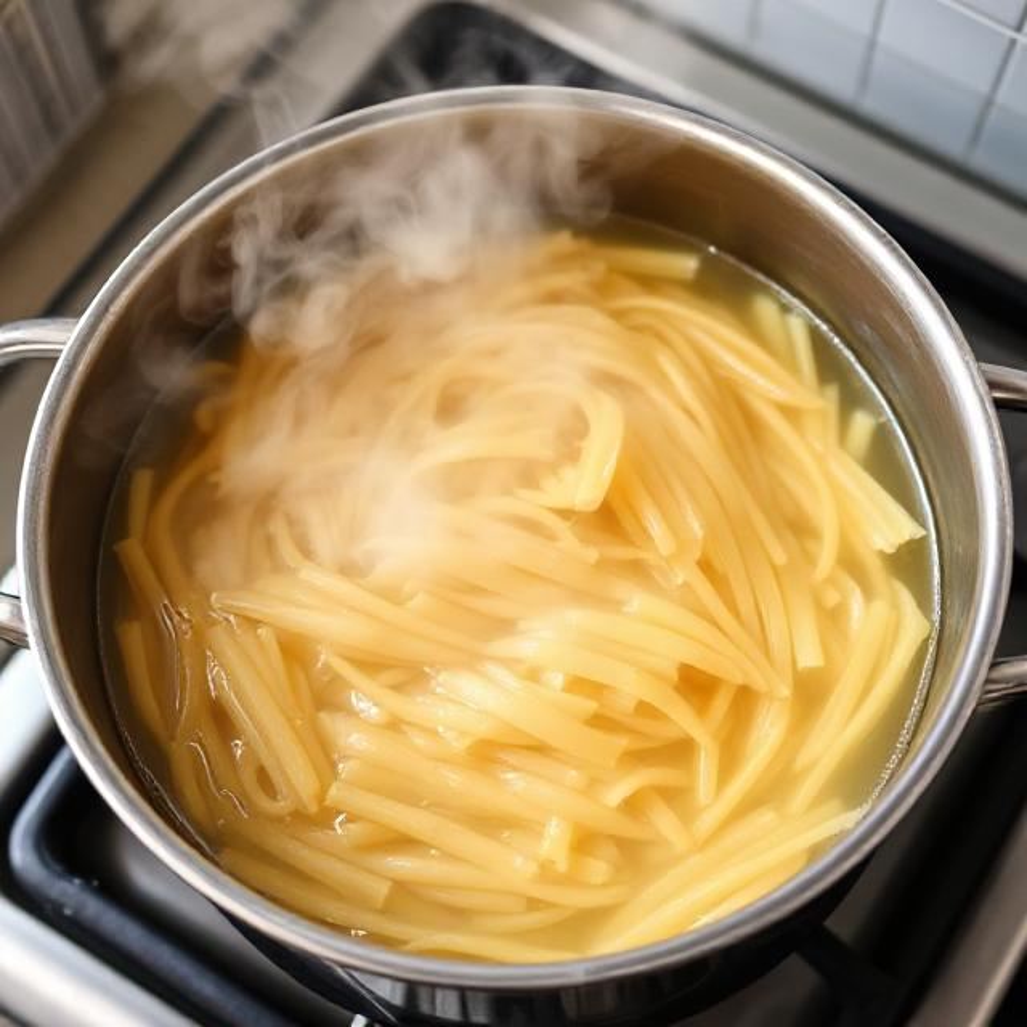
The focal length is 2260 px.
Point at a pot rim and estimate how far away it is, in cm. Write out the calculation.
Location: (564, 970)
Endpoints: (34, 633), (1005, 480)
Size in pixels = sqrt((1005 - 34)**2 + (633 - 480)**2) = 983 px
Real size ~ 22.2 cm
Depth = focal length * real size / size in pixels = 2260 * 22.2 / 983 = 51.0 cm
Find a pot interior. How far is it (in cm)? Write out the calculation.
Location: (649, 193)
Endpoints: (47, 401), (953, 337)
Size in pixels = sqrt((953 - 47)**2 + (401 - 337)**2) = 908 px
Real size ~ 23.3 cm
Depth = focal length * real size / size in pixels = 2260 * 23.3 / 908 = 58.0 cm
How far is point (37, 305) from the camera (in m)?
0.663
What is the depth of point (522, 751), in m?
0.558
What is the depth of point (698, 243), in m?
0.631
